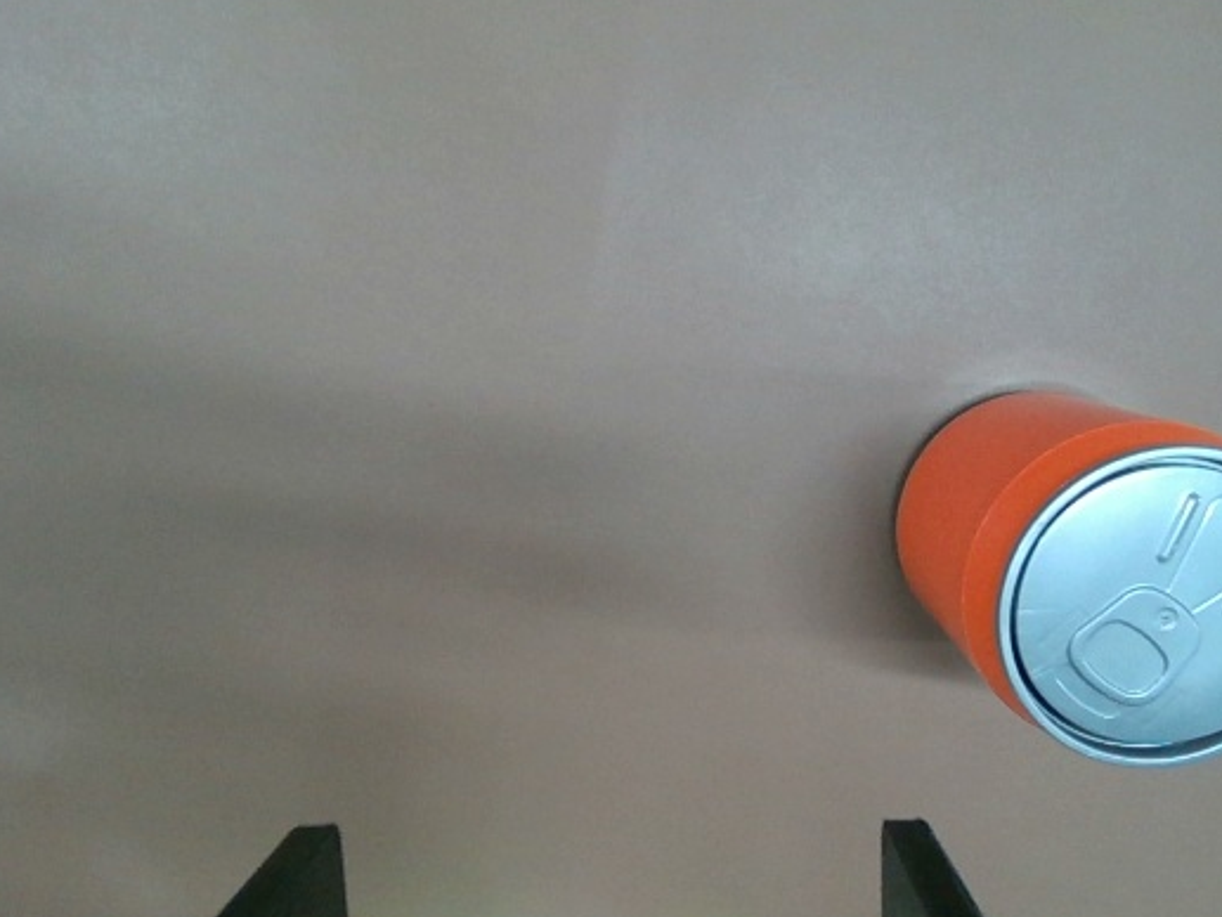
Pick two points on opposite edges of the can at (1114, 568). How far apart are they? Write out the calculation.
Physical size ≈ 16.7 cm
Edge pixels: (1018, 713), (1206, 432)
Apparent size = √((1206 - 1018)² + (713 - 432)²) = 338 px
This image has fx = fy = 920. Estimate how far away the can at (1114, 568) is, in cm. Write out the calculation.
Distance = focal length × physical size / apparent size = 920 × 16.7 / 338 = 45.5 cm
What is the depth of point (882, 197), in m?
0.61
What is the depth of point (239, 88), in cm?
60.9
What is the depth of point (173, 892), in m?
0.74
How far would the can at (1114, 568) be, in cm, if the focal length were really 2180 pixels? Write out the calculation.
Distance = focal length × physical size / apparent size = 2180 × 16.7 / 338 = 107.7 cm
